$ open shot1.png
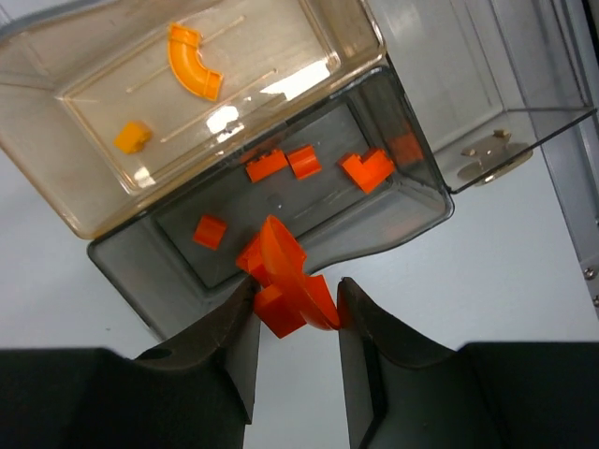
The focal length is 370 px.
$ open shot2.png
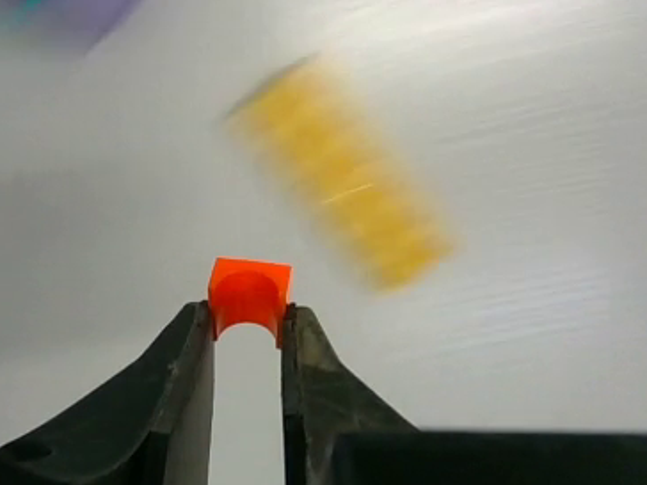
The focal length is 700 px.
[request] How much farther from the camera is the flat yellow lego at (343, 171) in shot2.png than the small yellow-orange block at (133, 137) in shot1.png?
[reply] 82 millimeters
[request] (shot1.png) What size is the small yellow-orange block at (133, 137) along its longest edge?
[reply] approx. 20 millimeters
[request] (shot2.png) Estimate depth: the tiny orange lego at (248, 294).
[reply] approx. 142 millimeters
